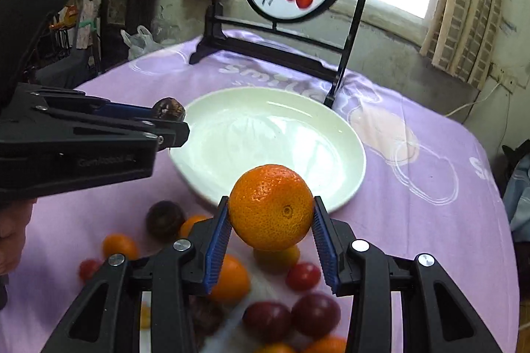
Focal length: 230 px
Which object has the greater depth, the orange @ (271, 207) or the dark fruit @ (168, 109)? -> The dark fruit is more distant.
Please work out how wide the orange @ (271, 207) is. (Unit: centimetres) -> Close to 4.1 centimetres.
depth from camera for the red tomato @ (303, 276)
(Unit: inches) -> It's roughly 6.7 inches from the lens.
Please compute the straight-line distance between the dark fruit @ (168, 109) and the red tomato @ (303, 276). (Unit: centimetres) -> Just about 17.1 centimetres.
